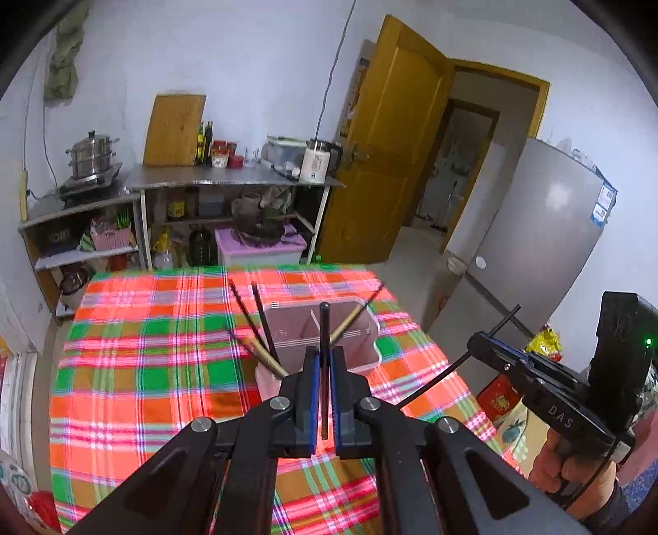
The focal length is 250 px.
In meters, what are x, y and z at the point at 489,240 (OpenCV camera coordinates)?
(0.766, -0.224, 0.992)

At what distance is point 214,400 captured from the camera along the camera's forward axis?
12.38 inches

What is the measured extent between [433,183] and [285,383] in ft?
13.064

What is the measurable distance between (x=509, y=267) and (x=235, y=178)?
1376 mm

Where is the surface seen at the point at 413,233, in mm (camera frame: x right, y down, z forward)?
(1191, -744, 3273)

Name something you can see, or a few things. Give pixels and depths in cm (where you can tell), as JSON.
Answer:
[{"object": "kettle", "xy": [319, 161], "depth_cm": 124.9}, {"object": "wooden door", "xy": [395, 144], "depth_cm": 153.7}, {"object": "steel counter", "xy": [230, 179], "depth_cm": 109.1}, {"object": "steamer pot", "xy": [93, 154]}, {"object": "grey fridge", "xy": [535, 247], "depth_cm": 80.2}, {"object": "dark chopstick", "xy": [325, 329], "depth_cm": 11.2}]

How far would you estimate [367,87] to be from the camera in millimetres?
1150

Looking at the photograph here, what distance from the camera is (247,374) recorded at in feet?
1.202

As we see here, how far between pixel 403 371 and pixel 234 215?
1.404 metres

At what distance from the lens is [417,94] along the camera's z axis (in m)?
1.314

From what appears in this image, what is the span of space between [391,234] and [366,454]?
7.333 feet

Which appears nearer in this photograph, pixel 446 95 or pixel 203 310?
pixel 203 310

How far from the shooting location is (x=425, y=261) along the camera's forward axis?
2.657m

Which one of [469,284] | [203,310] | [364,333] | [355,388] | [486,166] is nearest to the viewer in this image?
[355,388]

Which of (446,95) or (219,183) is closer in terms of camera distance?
(219,183)

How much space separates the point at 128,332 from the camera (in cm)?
34.3

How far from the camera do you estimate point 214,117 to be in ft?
3.784

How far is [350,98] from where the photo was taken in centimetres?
147.7
